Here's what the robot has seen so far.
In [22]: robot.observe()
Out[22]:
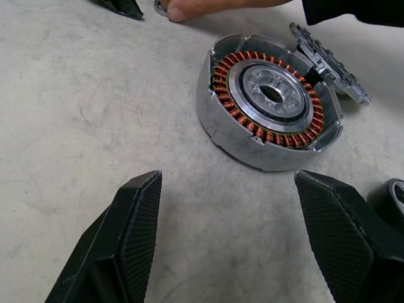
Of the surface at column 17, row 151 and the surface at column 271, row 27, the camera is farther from the surface at column 271, row 27.
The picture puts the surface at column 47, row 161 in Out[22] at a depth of 4.6 inches.
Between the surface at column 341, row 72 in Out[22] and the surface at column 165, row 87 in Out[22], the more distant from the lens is the surface at column 341, row 72 in Out[22].
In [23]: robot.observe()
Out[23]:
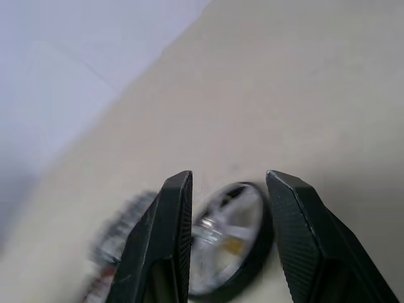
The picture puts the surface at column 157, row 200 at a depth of 2.9 inches.
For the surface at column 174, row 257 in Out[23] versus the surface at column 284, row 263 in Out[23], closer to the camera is the surface at column 174, row 257 in Out[23].
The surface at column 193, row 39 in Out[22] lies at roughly 7.8 inches from the camera.
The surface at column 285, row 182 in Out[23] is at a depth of 3.2 inches.
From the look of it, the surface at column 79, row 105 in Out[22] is 5.4 inches from the camera.
